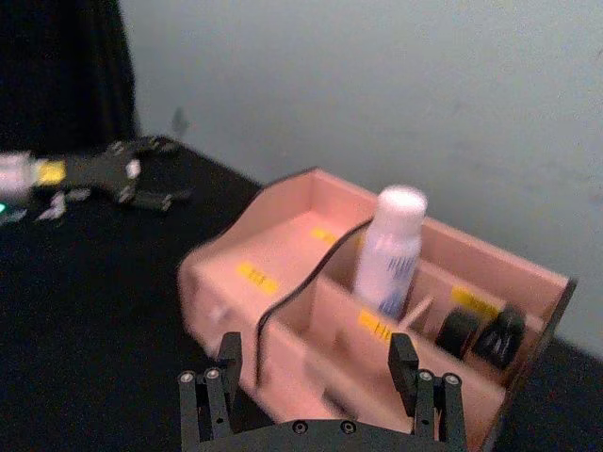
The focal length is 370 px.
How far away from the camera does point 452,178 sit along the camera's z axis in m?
0.450

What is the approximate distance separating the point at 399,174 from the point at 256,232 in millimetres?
217

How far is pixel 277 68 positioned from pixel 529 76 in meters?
0.356

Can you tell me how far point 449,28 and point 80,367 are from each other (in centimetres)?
50.6

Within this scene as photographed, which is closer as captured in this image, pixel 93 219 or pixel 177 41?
pixel 93 219

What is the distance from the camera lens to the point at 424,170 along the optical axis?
1.550ft

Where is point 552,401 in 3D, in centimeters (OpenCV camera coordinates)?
(24.1, 16.7, 35.0)

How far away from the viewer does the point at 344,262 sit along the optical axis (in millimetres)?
345

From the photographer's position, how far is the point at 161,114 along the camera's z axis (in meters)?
0.891

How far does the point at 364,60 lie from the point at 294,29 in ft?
0.423

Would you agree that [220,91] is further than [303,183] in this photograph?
Yes

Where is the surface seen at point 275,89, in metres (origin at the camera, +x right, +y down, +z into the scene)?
(-0.038, -0.222, 0.602)

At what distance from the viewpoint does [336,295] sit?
307 millimetres

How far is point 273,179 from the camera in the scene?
68.5 centimetres

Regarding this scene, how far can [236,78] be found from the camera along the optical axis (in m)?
0.660

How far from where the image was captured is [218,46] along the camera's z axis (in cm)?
66.2

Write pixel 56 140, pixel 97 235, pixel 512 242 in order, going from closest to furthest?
pixel 512 242 → pixel 97 235 → pixel 56 140

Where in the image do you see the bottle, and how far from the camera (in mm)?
(391, 250), 272 mm
